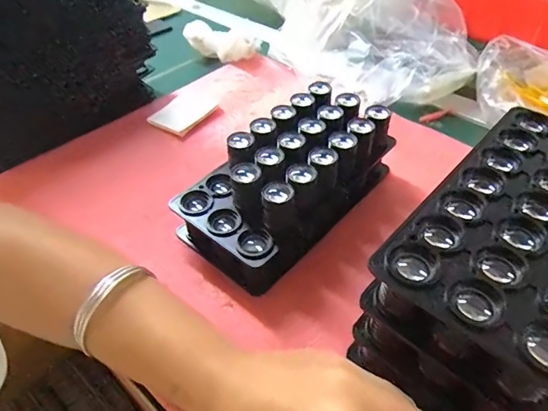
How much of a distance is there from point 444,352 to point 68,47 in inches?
17.22

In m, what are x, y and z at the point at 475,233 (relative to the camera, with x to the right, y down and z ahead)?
(0.107, 0.015, 0.220)

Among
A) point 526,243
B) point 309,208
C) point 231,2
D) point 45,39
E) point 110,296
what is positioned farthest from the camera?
point 231,2

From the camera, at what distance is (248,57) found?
0.56 m

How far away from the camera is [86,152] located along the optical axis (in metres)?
0.44

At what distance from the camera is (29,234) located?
0.923ft

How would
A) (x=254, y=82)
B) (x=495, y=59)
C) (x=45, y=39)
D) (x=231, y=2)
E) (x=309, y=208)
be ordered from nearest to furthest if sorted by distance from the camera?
(x=309, y=208)
(x=45, y=39)
(x=495, y=59)
(x=254, y=82)
(x=231, y=2)

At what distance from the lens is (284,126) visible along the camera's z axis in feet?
1.15

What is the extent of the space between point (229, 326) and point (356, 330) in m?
0.09

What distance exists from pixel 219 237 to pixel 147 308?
0.08 metres

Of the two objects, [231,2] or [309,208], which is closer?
[309,208]

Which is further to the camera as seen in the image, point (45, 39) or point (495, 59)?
point (495, 59)

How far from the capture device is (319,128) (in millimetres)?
347

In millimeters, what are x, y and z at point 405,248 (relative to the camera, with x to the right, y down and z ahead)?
(68, 22, 214)

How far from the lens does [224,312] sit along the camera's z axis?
298 mm

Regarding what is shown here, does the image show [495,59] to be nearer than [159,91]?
Yes

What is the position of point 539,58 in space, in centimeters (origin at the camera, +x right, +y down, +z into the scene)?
(29.5, -16.4, 46.0)

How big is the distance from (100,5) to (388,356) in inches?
17.07

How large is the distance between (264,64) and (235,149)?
0.27 metres

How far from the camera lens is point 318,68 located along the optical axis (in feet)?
1.68

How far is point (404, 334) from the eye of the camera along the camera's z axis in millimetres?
223

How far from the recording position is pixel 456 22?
0.50 m
